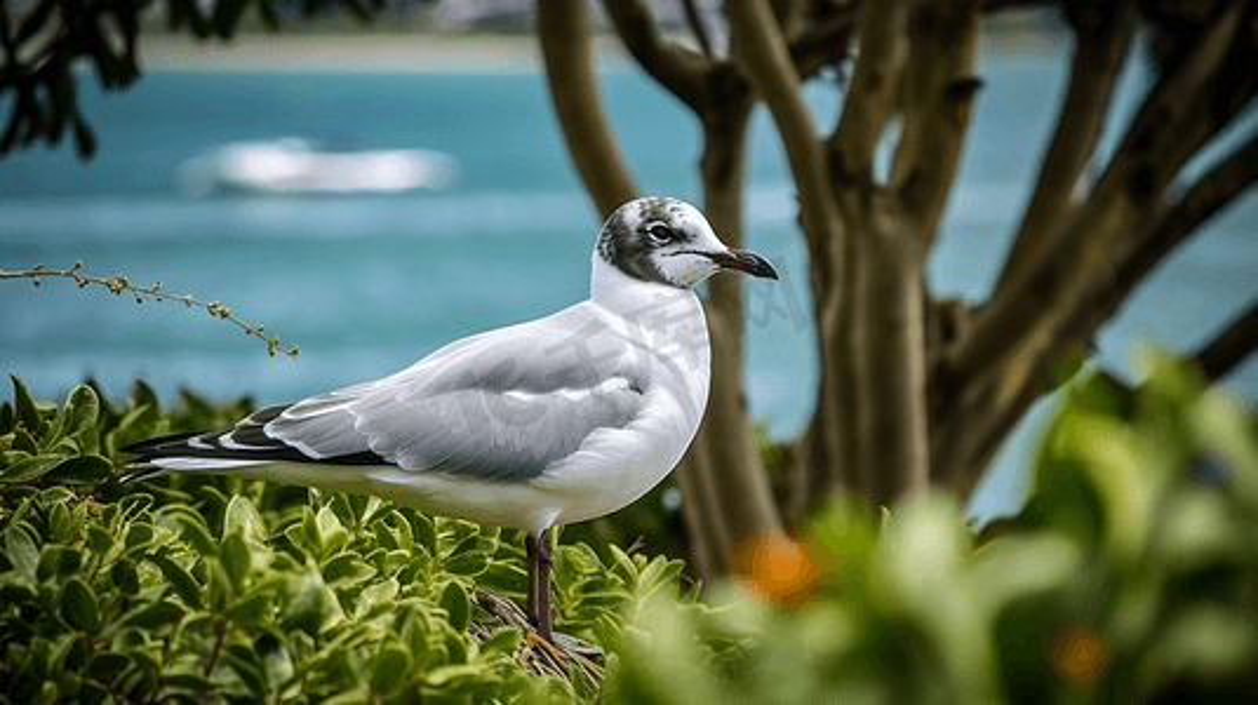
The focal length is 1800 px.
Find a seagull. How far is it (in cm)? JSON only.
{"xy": [513, 400], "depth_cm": 95.2}
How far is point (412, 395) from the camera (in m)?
0.953
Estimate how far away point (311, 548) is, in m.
0.895
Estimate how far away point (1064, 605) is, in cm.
64.4
